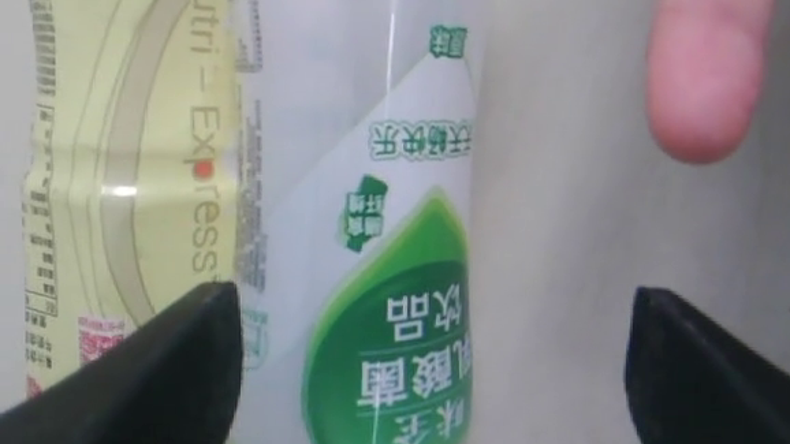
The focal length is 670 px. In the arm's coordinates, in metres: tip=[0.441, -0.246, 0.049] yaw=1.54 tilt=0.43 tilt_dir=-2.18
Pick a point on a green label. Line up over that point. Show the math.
Green label: at (387, 377)
Where the gripper would land: (533, 239)
Error right in the image ≈ -0.019 m
Error up in the image ≈ -0.020 m
Image right, in the arm's axes = (cos(yaw), sin(yaw)) = (cos(1.54), sin(1.54)) = (0.031, 1.000)
Image up, in the arm's axes = (-sin(yaw), cos(yaw)) = (-1.000, 0.031)
Move = error right × image right + error up × image up = -0.019 × (0.031, 1.000) + (-0.020) × (-1.000, 0.031) = (0.019, -0.020) m
Target = tip + move = (0.441, -0.246) + (0.019, -0.020) = (0.460, -0.266) m
Length of the move = √(0.019² + (-0.020)²) = 0.028 m
Lined up before moving (within 0.02 m)? 0.028 ≥ 0.02, so no
